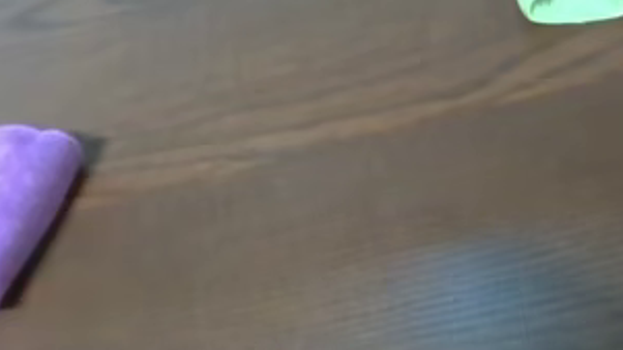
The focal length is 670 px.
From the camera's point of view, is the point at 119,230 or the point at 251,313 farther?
the point at 119,230

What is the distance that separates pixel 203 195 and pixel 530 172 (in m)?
0.198

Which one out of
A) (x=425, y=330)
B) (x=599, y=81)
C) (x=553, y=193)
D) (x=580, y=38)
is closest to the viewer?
(x=425, y=330)

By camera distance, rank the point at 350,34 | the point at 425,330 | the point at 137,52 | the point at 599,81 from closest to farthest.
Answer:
the point at 425,330, the point at 599,81, the point at 350,34, the point at 137,52

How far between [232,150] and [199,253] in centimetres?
7.7

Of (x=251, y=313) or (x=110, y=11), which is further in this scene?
(x=110, y=11)

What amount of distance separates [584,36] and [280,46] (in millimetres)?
211

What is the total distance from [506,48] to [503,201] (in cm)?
12.0

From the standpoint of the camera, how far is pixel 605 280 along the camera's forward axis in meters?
0.306

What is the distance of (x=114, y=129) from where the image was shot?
49.4 centimetres

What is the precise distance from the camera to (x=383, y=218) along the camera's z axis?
37.0cm

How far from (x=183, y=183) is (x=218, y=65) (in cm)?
11.0

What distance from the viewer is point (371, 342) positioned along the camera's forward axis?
326 mm

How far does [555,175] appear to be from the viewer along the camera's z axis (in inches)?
13.81

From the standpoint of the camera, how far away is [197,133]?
0.463 metres

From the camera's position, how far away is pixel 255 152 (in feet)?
1.423

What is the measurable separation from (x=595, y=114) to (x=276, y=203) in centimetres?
19.1

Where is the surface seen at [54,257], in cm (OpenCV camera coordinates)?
(-15.7, 5.1, 43.2)

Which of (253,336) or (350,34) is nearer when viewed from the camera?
(253,336)

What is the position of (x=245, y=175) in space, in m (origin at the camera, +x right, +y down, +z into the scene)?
(-0.040, 0.000, 0.424)

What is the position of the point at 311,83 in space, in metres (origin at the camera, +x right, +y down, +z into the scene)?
(0.001, -0.061, 0.458)

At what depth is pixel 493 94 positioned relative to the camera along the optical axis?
400 mm

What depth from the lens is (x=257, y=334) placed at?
0.351 m
